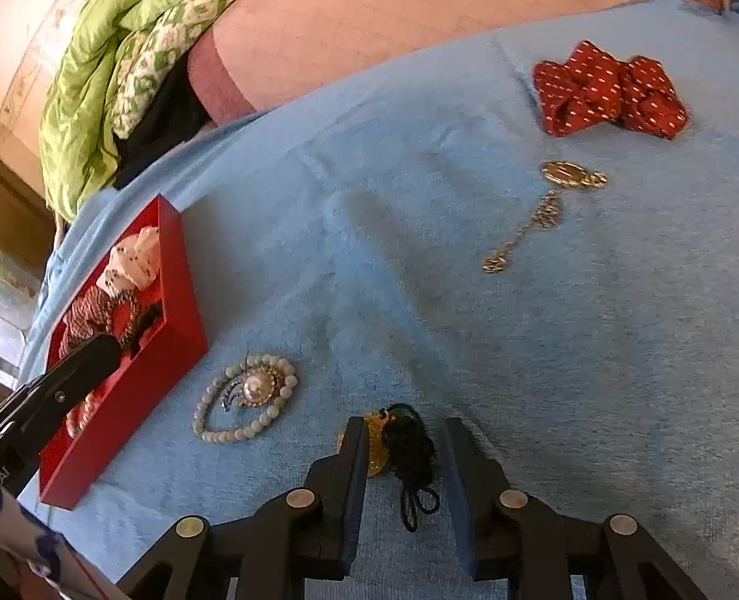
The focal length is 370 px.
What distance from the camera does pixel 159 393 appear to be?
0.207 metres

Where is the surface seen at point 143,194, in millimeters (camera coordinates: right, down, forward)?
(-350, -169, 473)

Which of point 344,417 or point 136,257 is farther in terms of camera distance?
point 136,257

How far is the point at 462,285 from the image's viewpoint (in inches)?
6.04

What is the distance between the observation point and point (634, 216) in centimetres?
13.0

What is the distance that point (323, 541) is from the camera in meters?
0.065

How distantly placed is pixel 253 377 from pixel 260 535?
4.61 inches

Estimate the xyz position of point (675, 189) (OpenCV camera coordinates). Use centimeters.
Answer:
(14.3, -5.8, 12.4)

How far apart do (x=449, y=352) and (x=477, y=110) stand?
178 millimetres

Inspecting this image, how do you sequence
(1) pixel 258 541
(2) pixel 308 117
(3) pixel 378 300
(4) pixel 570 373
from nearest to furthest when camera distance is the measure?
1. (1) pixel 258 541
2. (4) pixel 570 373
3. (3) pixel 378 300
4. (2) pixel 308 117

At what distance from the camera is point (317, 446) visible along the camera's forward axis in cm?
14.3

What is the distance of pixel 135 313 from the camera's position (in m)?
0.271

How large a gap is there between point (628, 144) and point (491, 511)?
0.192 metres

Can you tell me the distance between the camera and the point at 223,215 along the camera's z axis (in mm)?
302

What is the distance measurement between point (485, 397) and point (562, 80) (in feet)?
0.593

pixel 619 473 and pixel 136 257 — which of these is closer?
pixel 619 473

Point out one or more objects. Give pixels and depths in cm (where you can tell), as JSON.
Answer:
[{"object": "brooch", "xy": [252, 393], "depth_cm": 16.9}, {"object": "black cord", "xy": [405, 450]}, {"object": "red dotted scrunchie", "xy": [610, 89], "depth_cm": 13.5}, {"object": "blanket", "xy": [646, 340], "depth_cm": 10.3}, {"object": "gold chain pendant", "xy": [551, 203]}]

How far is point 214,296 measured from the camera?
0.240 m
